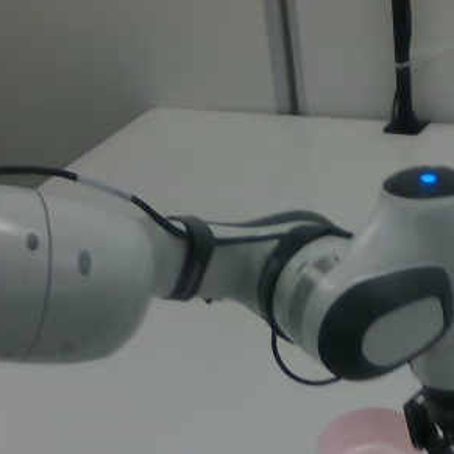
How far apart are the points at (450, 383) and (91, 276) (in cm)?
33.8
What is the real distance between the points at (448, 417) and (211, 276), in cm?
23.8
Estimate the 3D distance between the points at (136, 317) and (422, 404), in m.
0.372
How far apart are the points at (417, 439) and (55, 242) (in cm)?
47.2
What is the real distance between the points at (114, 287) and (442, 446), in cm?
41.9
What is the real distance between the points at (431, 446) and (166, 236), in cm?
36.2
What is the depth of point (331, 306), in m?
0.678
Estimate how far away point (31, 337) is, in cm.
56.0
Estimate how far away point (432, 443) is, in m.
0.908
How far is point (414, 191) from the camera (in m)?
0.689
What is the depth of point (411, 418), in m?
0.894
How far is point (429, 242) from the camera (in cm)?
69.1
